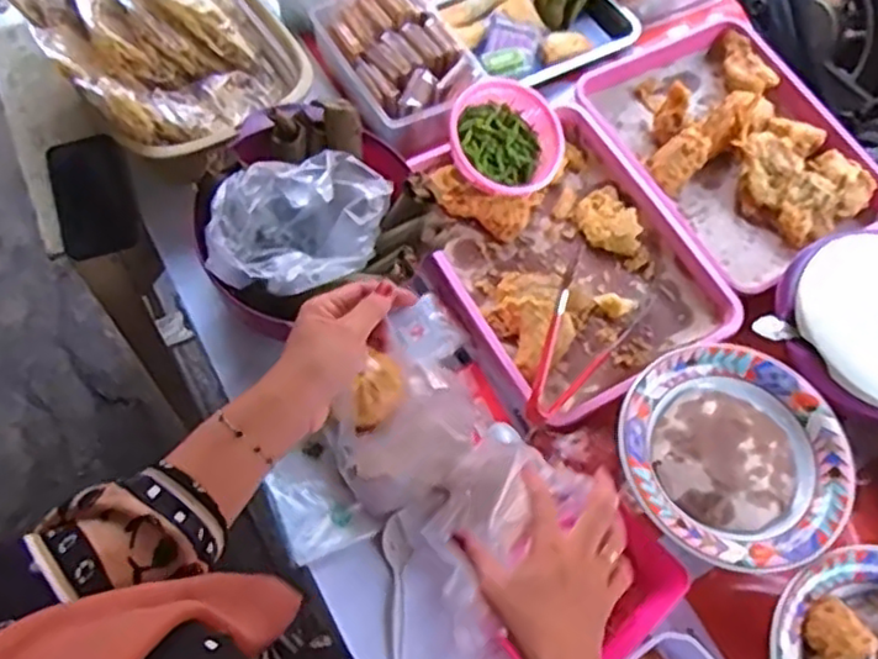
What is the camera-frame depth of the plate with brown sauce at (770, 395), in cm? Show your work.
Opposite edges: (618, 455), (853, 456)
Physical span parallel to the image plane ≈ 22.6 cm
Span in pixels = √((853 - 618)² + (456 - 455)²) = 235 px
Focal length ≈ 750 px
Depth = focal length · physical span / span in pixels = 750 · 22.6 / 235 = 72.1 cm
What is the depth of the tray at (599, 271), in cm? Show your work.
Opposite edges: (556, 107), (739, 329)
Physical span parallel to the image plane ≈ 32.9 cm
Span in pixels = √((739 - 556)² + (329 - 107)²) = 288 px
Depth = focal length · physical span / span in pixels = 750 · 32.9 / 288 = 85.7 cm
